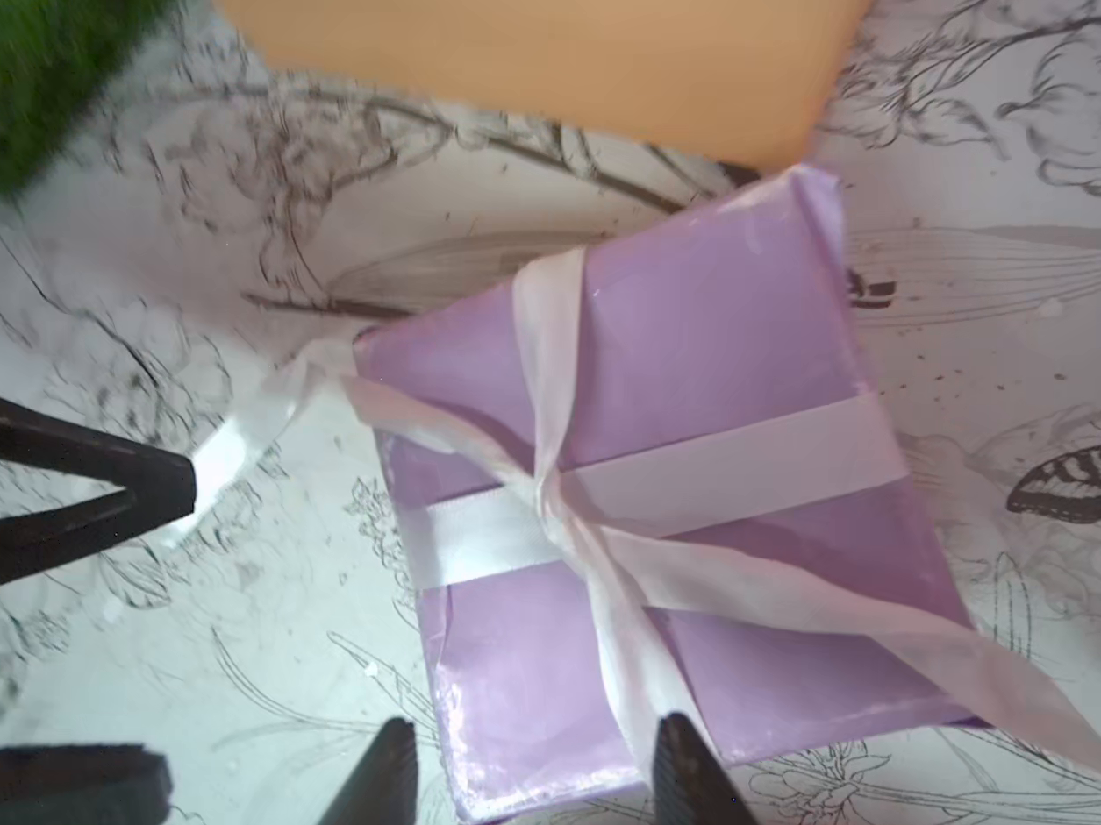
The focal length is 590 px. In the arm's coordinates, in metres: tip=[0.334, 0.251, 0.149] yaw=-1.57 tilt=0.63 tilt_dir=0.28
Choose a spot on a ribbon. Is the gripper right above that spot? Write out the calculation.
Ribbon: at (691, 577)
Going straight down, the gripper lands at: (582, 658)
Error right in the image ≈ 0.028 m
Error up in the image ≈ 0.020 m
Image right, in the arm's axes = (cos(yaw), sin(yaw)) = (cos(-1.57), sin(-1.57)) = (0.001, -1.000)
Image up, in the arm's axes = (-sin(yaw), cos(yaw)) = (1.000, 0.001)
Move = error right × image right + error up × image up = 0.028 × (0.001, -1.000) + 0.020 × (1.000, 0.001) = (0.020, -0.028) m
Target = tip + move = (0.334, 0.251) + (0.020, -0.028) = (0.354, 0.223) m
Distance to move = √(0.020² + (-0.028)²) = 0.034 m
Lined up (within 0.02 m)? 0.034 ≥ 0.02, so no
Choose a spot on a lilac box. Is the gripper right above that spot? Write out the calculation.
Lilac box: at (720, 344)
Going straight down, the gripper lands at: (582, 658)
Error right in the image ≈ 0.037 m
Error up in the image ≈ 0.077 m
Image right, in the arm's axes = (cos(yaw), sin(yaw)) = (cos(-1.57), sin(-1.57)) = (0.001, -1.000)
Image up, in the arm's axes = (-sin(yaw), cos(yaw)) = (1.000, 0.001)
Move = error right × image right + error up × image up = 0.037 × (0.001, -1.000) + 0.077 × (1.000, 0.001) = (0.077, -0.037) m
Target = tip + move = (0.334, 0.251) + (0.077, -0.037) = (0.411, 0.214) m
Distance to move = √(0.077² + (-0.037)²) = 0.085 m
Lined up (within 0.02 m)? 0.085 ≥ 0.02, so no
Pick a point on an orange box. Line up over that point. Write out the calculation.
Orange box: at (662, 22)
Going straight down, the gripper lands at: (582, 658)
Error right in the image ≈ 0.024 m
Error up in the image ≈ 0.169 m
Image right, in the arm's axes = (cos(yaw), sin(yaw)) = (cos(-1.57), sin(-1.57)) = (0.001, -1.000)
Image up, in the arm's axes = (-sin(yaw), cos(yaw)) = (1.000, 0.001)
Move = error right × image right + error up × image up = 0.024 × (0.001, -1.000) + 0.169 × (1.000, 0.001) = (0.169, -0.024) m
Target = tip + move = (0.334, 0.251) + (0.169, -0.024) = (0.503, 0.227) m
Distance to move = √(0.169² + (-0.024)²) = 0.171 m
Lined up to begin with (within 0.02 m)? 0.171 ≥ 0.02, so no
